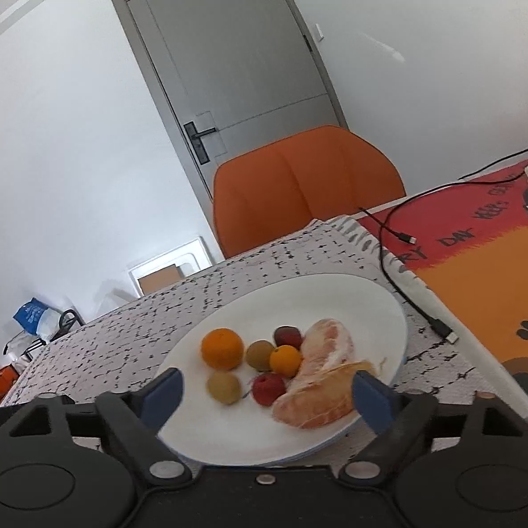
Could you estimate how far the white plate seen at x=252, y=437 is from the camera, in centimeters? 22 centimeters.
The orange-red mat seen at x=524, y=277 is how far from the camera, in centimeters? The orange-red mat seen at x=524, y=277 sits about 25 centimeters away.
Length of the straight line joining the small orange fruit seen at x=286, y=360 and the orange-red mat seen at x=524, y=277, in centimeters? That's roughly 24 centimeters.
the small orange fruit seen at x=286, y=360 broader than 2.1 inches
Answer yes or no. No.
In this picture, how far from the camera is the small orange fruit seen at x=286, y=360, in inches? The camera is 10 inches from the small orange fruit seen at x=286, y=360.
